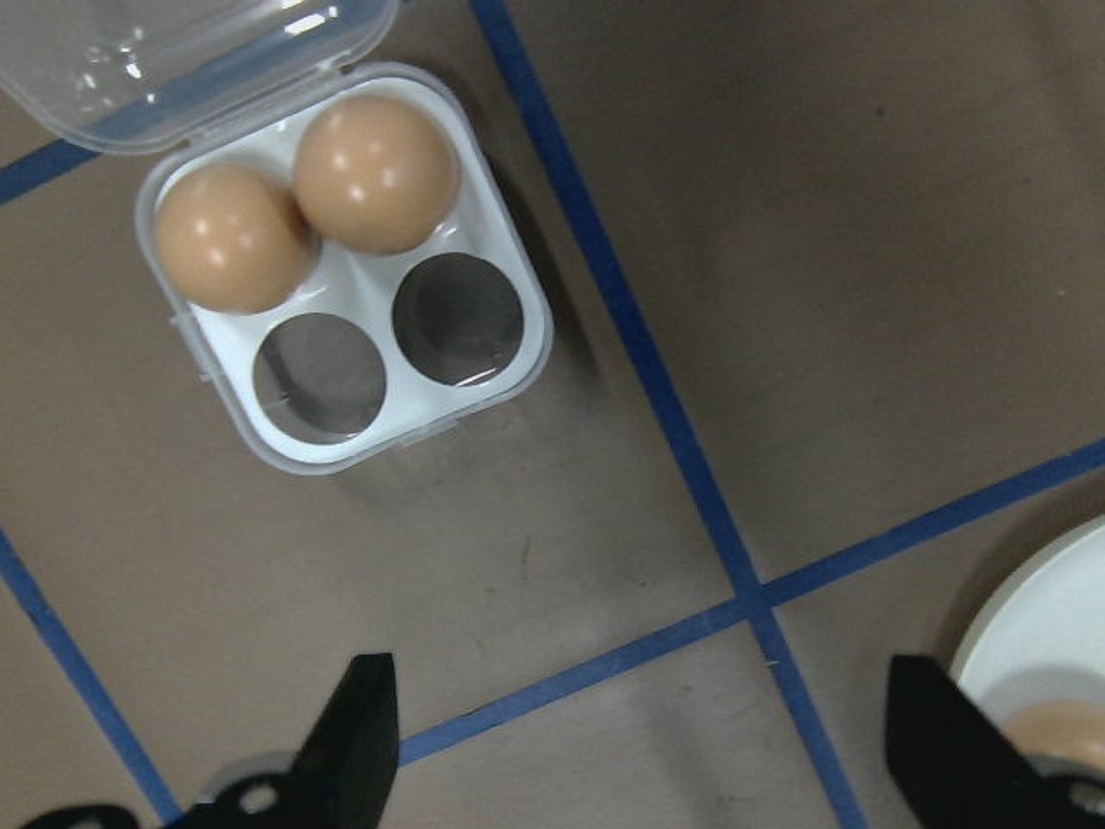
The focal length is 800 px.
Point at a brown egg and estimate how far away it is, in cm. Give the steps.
Pixel: (377, 171)
Opposite edges: (303, 140), (450, 209)
Apparent span = sqrt((450 - 303)**2 + (209 - 140)**2) = 162 px
Real span ~ 4.2 cm
Depth = focal length * real span / apparent span = 800 * 4.2 / 162 = 20.7 cm
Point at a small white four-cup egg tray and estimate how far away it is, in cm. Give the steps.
Pixel: (351, 285)
Opposite edges: (274, 121), (420, 438)
Apparent span = sqrt((420 - 274)**2 + (438 - 121)**2) = 349 px
Real span ~ 10.4 cm
Depth = focal length * real span / apparent span = 800 * 10.4 / 349 = 23.8 cm
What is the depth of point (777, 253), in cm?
27.1
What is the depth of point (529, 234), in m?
0.268
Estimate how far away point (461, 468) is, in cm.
28.4
